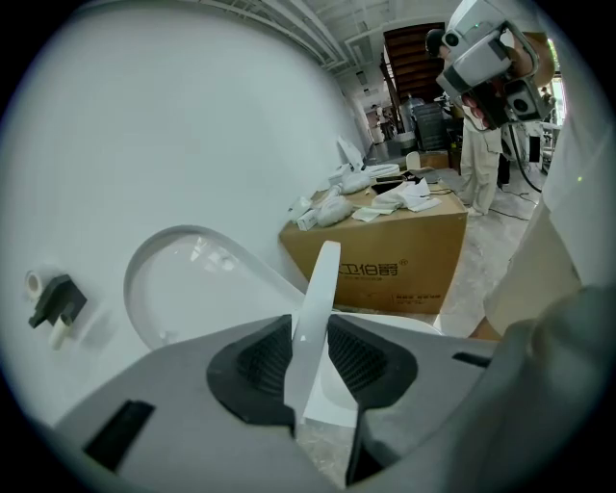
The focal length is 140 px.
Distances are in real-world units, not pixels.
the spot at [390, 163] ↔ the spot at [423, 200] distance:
2450 millimetres.
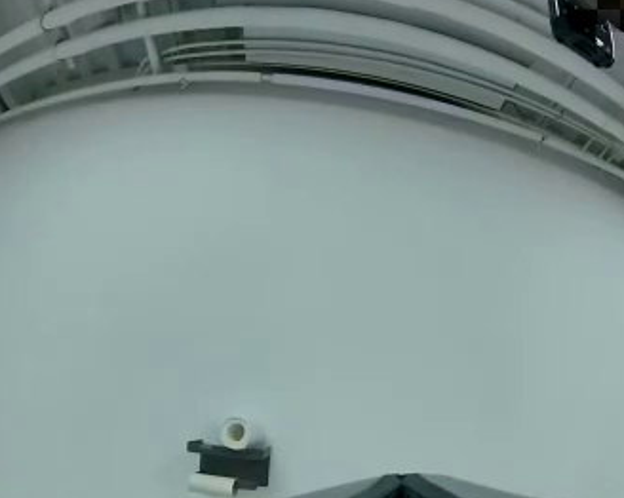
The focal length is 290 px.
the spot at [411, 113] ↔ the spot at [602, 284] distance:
1212 millimetres.
